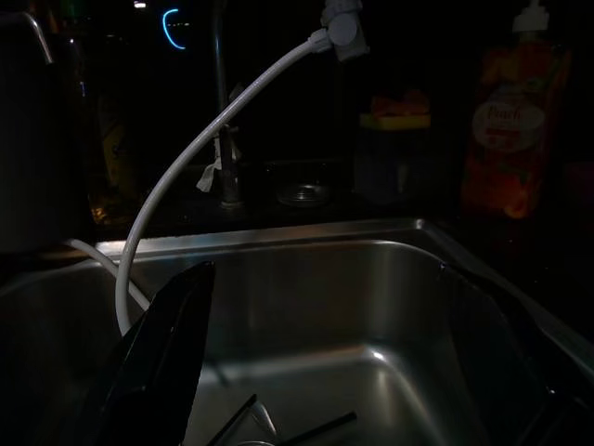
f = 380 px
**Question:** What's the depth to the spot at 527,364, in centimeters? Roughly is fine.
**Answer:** 7 centimeters.

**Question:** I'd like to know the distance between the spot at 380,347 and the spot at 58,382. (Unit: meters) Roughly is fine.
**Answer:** 0.40 meters.

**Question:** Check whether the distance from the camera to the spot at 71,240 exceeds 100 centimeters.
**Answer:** No.

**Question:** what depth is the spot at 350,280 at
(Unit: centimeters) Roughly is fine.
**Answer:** 50 centimeters.

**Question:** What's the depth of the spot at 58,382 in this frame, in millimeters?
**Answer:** 437 millimeters.

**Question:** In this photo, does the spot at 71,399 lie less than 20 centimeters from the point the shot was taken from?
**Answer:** No.

